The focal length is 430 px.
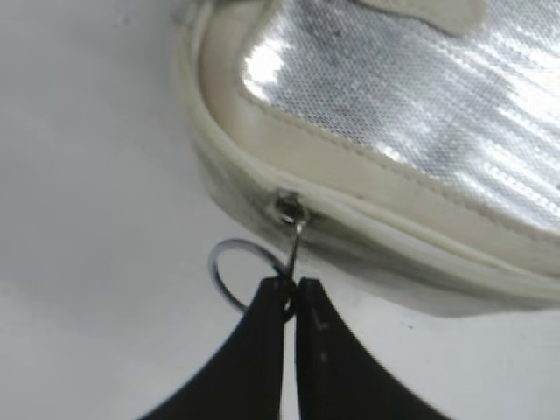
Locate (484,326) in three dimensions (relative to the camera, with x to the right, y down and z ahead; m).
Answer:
(0.115, 0.074, 0.245)

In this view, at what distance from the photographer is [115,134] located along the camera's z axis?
9.31 inches

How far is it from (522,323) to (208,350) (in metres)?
0.177

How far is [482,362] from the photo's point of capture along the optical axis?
0.795 feet

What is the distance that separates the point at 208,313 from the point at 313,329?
15.0 cm

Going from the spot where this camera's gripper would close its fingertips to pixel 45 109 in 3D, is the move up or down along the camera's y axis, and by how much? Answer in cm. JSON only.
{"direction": "up", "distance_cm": 8.2}

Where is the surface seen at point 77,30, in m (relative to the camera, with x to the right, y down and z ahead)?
(-0.113, -0.093, 0.243)

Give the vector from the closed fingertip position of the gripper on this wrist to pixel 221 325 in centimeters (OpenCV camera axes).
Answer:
(-3.4, 3.3, 10.9)

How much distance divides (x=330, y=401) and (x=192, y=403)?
21 mm

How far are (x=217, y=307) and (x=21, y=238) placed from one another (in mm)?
107

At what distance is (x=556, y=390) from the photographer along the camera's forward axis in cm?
24.5

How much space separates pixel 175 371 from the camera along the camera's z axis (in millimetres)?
223

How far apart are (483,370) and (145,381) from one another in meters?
0.183

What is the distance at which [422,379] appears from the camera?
9.33 inches

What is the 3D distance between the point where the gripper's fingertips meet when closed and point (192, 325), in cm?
12.2

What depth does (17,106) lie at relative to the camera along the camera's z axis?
23.3 cm

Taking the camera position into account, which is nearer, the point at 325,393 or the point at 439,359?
the point at 325,393

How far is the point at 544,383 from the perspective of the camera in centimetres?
24.5

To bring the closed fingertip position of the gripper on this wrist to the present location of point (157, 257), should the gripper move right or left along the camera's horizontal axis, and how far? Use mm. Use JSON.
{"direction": "left", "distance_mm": 68}

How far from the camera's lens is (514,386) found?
0.796 feet

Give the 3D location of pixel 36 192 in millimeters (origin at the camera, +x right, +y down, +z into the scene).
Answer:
(-128, -1, 228)

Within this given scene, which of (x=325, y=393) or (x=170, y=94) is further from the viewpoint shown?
(x=170, y=94)

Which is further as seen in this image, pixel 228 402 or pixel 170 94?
pixel 170 94

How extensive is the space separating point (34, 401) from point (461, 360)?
0.223 metres

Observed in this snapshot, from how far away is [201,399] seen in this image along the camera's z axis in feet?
0.216
